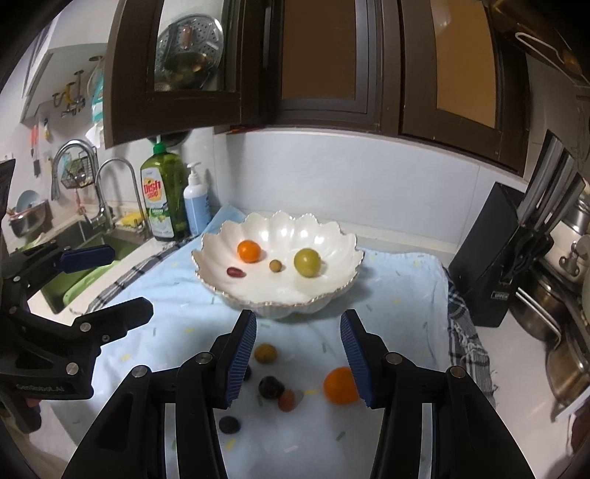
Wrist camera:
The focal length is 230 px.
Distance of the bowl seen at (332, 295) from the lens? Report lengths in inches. 10.9
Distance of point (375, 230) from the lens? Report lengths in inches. 18.4
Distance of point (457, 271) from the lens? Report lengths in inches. 14.7
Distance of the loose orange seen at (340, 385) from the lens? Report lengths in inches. 8.0
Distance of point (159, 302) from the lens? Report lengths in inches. 12.9
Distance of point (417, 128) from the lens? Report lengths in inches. 15.0
